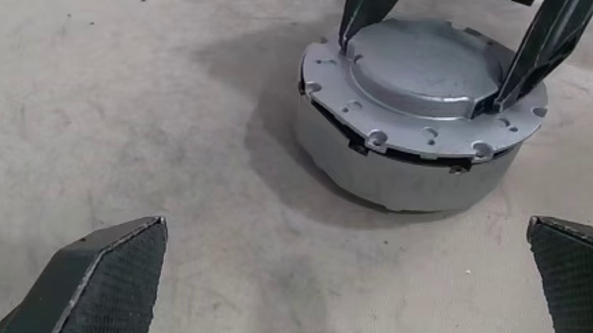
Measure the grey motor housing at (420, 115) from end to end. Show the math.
Real size ≈ 9.1 cm
Opposite edges: (298, 112), (541, 119)
Size in the image = sqrt((541 - 298)^2 + (119 - 112)^2) = 243 px
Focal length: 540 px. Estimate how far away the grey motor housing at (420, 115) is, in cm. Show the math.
Distance from the camera = focal length * real size / size in the image = 540 * 9.1 / 243 = 20.2 cm
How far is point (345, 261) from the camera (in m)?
0.190
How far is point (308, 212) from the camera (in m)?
0.201
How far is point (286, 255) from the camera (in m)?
0.189
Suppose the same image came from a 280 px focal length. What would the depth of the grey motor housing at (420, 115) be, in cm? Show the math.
Distance from the camera = focal length * real size / size in the image = 280 * 9.1 / 243 = 10.5 cm
